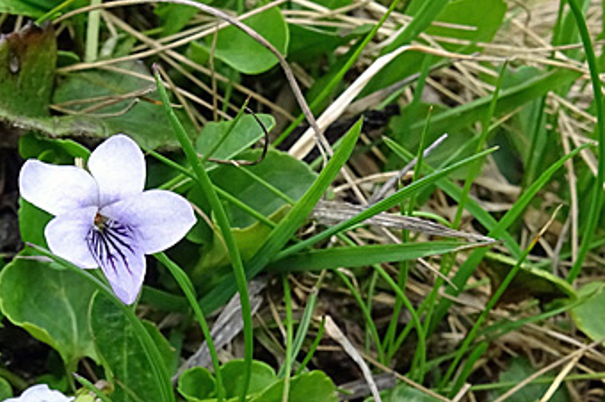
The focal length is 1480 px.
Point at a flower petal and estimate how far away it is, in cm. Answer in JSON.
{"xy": [153, 219], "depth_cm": 17.8}
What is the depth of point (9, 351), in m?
0.203
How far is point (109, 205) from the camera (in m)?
0.179
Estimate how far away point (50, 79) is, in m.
0.206
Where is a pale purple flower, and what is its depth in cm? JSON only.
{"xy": [107, 212], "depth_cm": 18.0}
